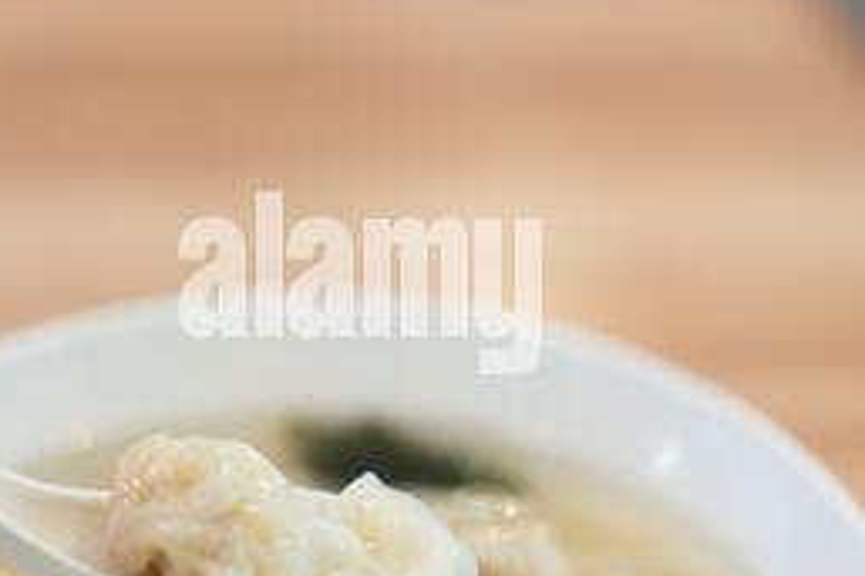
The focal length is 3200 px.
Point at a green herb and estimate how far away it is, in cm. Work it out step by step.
Position in the image: (388, 456)
Edge pixels: (291, 436), (516, 483)
Size in pixels = √((516 − 291)² + (483 − 436)²) = 230 px
Real size ≈ 4.4 cm
Depth = focal length × real size ÷ size in pixels = 3200 × 4.4 ÷ 230 = 61.2 cm
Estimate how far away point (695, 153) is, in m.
0.80
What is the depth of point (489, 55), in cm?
85.7
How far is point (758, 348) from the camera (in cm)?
70.5
